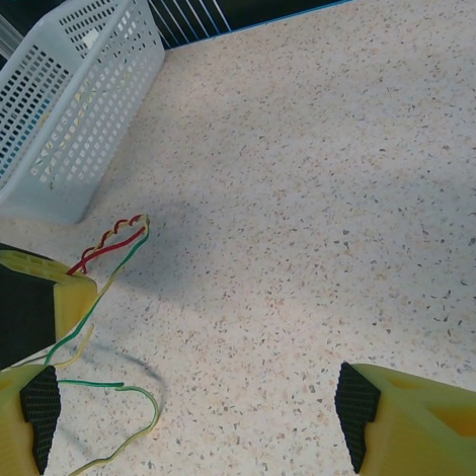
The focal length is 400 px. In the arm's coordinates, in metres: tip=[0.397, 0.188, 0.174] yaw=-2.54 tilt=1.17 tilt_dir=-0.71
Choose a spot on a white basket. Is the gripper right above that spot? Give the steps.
White basket: at (51, 121)
Where the gripper would land: (362, 461)
Gap right in the image ≈ -0.195 m
Gap up in the image ≈ 0.293 m
Image right, in the arm's axes = (cos(yaw), sin(yaw)) = (cos(-2.54), sin(-2.54)) = (-0.824, -0.566)
Image up, in the arm's axes = (-sin(yaw), cos(yaw)) = (0.566, -0.824)
Move = gap right × image right + gap up × image up = -0.195 × (-0.824, -0.566) + 0.293 × (0.566, -0.824) = (0.327, -0.131) m
Target = tip + move = (0.397, 0.188) + (0.327, -0.131) = (0.724, 0.057) m
Distance to move = √(0.327² + (-0.131)²) = 0.352 m
Lined up (within 0.02 m)? 0.352 ≥ 0.02, so no
